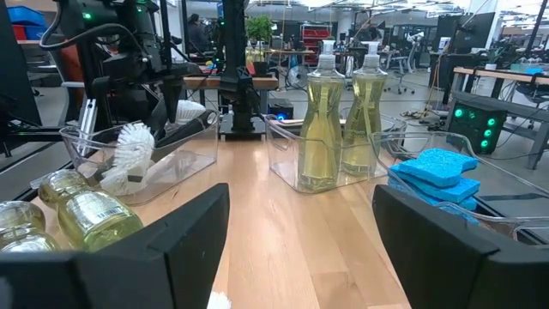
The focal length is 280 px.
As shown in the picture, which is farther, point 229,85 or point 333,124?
point 229,85

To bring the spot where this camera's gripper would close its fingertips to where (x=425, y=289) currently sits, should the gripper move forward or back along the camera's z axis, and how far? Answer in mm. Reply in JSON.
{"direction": "back", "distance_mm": 33}

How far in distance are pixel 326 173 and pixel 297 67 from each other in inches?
150.84

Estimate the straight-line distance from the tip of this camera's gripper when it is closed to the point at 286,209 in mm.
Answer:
360

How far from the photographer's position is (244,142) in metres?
0.748

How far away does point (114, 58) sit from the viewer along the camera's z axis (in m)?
0.435

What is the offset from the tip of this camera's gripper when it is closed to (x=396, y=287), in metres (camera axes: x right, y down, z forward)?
(0.128, 0.131, 0.205)

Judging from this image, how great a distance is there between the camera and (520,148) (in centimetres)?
291.6

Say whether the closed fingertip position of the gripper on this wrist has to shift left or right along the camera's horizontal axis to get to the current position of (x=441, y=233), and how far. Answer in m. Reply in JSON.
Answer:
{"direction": "right", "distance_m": 0.031}

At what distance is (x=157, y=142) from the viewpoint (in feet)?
1.554

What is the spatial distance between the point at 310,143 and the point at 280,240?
0.176 meters

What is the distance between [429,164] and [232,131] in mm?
496

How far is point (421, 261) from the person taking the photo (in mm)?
77

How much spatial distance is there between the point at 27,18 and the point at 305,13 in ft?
10.584

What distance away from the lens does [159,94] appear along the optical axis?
1.628ft

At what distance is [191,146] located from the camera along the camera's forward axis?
52.4 cm

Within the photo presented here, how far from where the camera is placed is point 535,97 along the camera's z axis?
8.193 ft

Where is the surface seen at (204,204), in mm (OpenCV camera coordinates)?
(-21, 15, 84)

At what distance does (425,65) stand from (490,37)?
4.589 feet

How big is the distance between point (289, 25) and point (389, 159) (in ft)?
12.635

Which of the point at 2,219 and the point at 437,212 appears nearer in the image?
the point at 437,212

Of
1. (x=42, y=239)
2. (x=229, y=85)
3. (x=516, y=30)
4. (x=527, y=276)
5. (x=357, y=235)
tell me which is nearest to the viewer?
(x=527, y=276)

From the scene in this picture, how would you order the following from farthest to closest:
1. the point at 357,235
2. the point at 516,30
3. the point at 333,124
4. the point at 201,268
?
1. the point at 516,30
2. the point at 333,124
3. the point at 357,235
4. the point at 201,268

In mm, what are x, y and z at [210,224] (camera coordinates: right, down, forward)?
(-19, 20, 83)

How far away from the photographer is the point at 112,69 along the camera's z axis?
43.2 cm

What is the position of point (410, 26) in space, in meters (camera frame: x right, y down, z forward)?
(2.098, -2.000, 4.268)

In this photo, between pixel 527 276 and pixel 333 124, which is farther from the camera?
pixel 333 124
